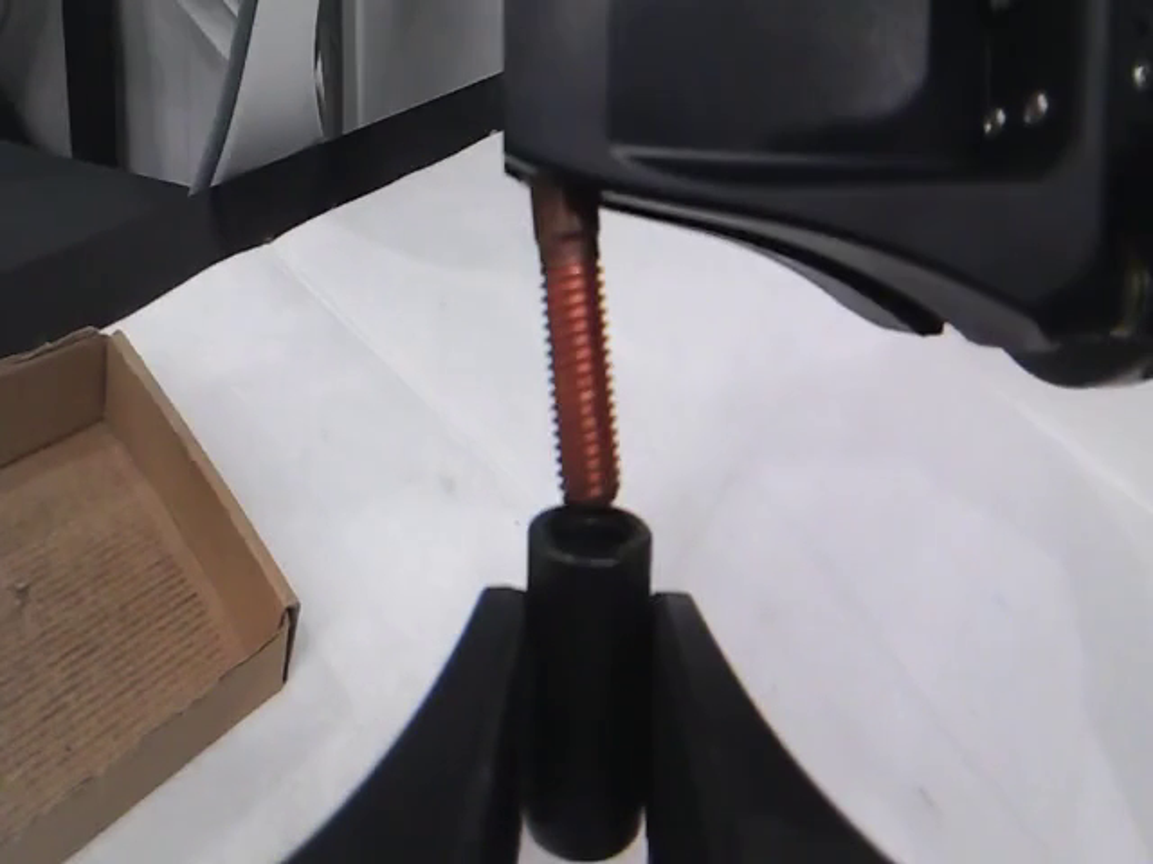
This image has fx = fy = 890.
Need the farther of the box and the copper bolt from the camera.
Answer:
the box
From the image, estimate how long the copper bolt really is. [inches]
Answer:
1.5 in
